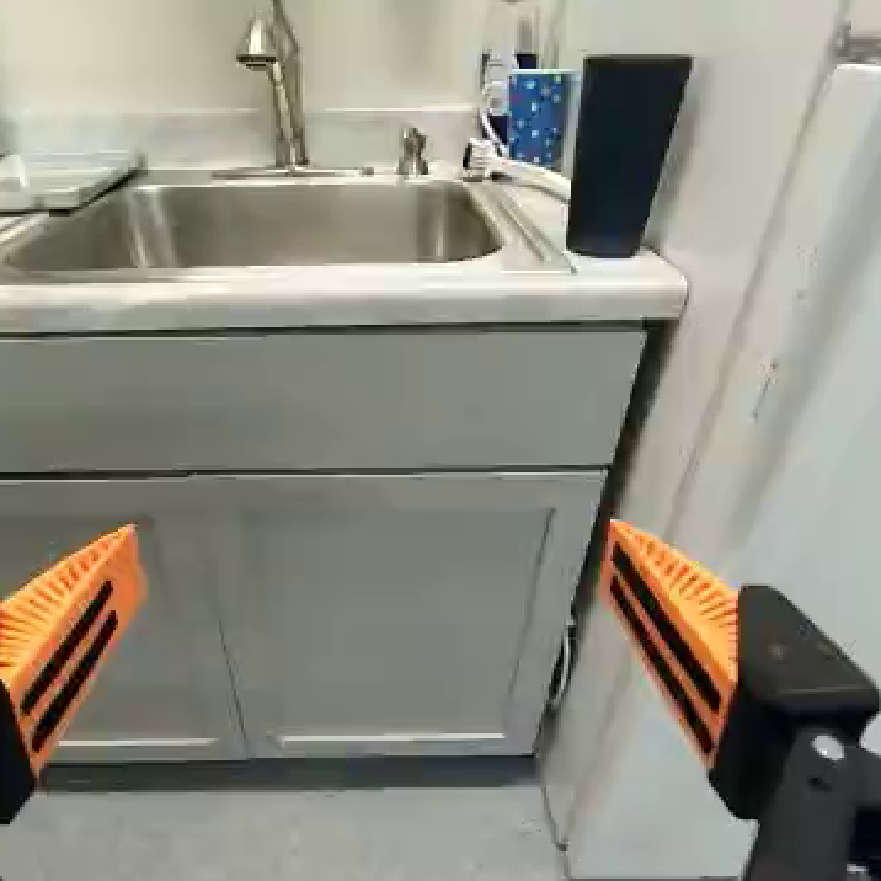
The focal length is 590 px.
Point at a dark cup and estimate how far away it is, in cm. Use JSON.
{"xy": [626, 156], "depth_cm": 51.4}
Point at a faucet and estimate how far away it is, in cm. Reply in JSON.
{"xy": [289, 77], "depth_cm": 83.8}
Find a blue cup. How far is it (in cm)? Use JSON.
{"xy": [540, 119], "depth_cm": 82.1}
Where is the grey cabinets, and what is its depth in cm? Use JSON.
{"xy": [394, 616], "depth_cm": 72.9}
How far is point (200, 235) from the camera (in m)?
0.92
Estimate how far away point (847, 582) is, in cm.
49.7
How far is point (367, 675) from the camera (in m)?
0.78
